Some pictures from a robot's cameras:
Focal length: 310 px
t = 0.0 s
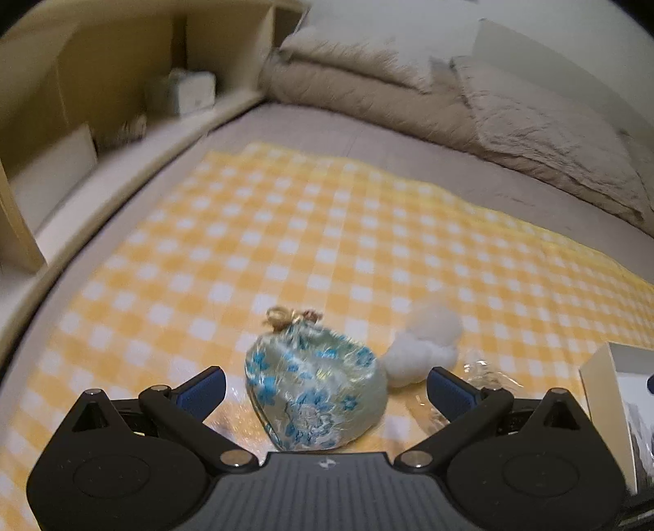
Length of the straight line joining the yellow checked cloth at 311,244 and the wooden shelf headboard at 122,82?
22.7 inches
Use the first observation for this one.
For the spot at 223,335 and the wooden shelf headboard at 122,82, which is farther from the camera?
The wooden shelf headboard at 122,82
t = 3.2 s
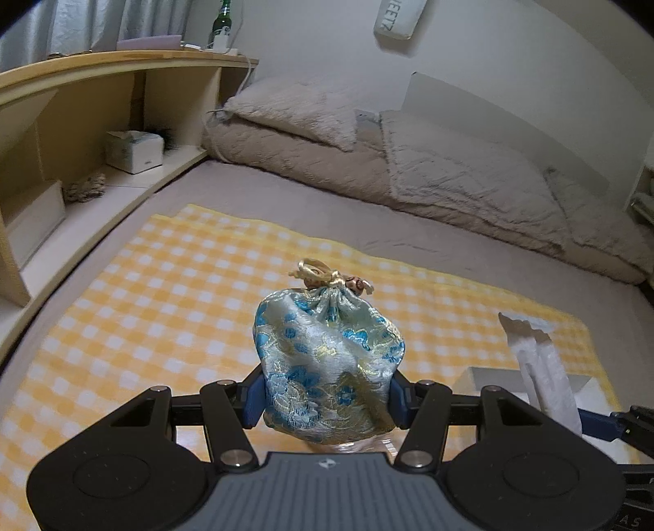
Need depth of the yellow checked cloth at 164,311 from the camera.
13.8 inches
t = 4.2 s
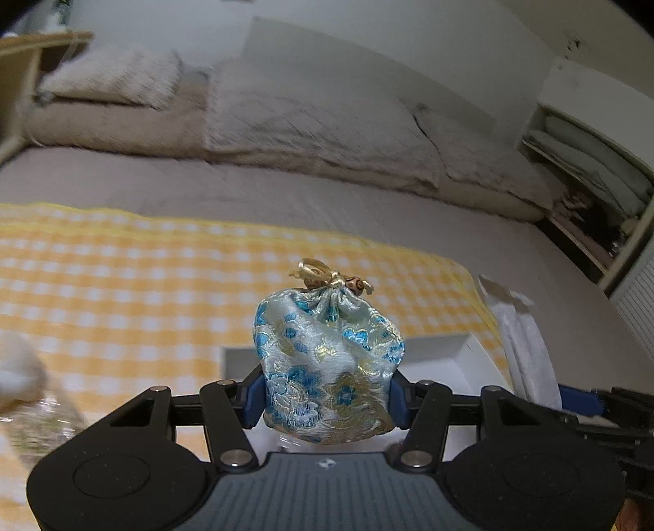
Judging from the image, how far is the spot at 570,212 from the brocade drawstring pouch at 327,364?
65.6 inches
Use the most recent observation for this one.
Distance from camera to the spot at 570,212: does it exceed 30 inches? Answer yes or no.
Yes
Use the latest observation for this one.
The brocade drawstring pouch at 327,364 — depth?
4.7 inches
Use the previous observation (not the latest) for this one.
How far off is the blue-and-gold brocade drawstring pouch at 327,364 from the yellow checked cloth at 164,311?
12.3 inches
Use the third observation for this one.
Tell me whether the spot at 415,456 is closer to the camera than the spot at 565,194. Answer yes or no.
Yes
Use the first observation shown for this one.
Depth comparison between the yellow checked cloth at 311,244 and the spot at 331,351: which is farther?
The yellow checked cloth at 311,244
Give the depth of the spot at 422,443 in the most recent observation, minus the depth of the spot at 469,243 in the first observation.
-11.9 inches
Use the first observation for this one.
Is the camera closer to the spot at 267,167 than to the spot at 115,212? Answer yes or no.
No
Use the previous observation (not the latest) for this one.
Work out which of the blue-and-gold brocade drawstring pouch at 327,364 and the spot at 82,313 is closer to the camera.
The blue-and-gold brocade drawstring pouch at 327,364
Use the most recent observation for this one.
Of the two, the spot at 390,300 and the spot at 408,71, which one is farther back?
The spot at 408,71
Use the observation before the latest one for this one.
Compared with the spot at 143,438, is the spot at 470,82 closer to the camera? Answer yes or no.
No
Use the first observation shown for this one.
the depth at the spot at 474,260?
13.8 inches
